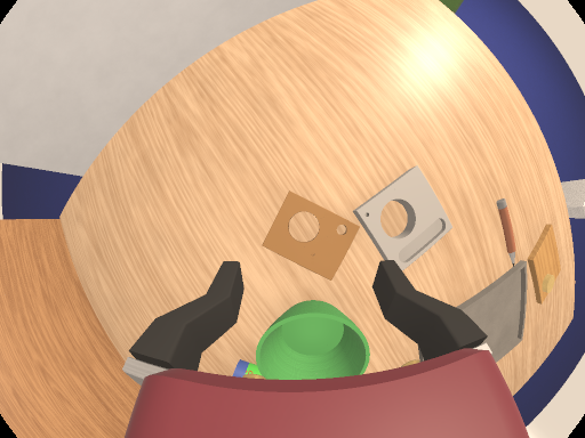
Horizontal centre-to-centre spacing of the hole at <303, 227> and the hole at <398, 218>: 11.3 centimeters
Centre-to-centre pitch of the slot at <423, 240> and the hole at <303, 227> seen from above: 15.0 centimeters
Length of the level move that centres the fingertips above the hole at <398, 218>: 10.8 centimeters
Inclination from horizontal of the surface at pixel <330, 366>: 77 deg
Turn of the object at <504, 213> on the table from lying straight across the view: 65 deg
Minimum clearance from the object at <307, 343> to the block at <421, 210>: 7.8 centimeters
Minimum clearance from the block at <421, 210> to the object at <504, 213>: 12.0 centimeters
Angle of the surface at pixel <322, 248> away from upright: 90 deg
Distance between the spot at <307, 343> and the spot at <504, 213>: 36.2 centimeters
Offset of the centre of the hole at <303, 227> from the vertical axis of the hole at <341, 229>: 4.6 centimeters
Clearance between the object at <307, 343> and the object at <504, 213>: 28.9 centimeters
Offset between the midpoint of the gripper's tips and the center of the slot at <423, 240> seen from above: 14.1 centimeters
